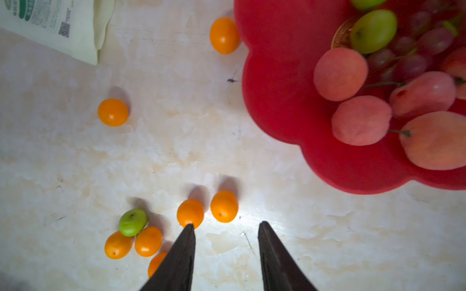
If the orange ball @ 190,214 were exchanged with the white pouch @ 65,24, would the orange ball @ 190,214 have to travel rightward in the camera's view?
a: yes
b: no
b
To shove the white pouch @ 65,24 toward the middle of the image, which side of it do you press on, right or left?
a: right
b: left
b
Plotting raw top-origin pixel (x, y) centers on a standard y-up chart, which point sits nearer the chart's bottom, the white pouch @ 65,24 or the orange ball @ 190,214?
a: the white pouch
b: the orange ball
a
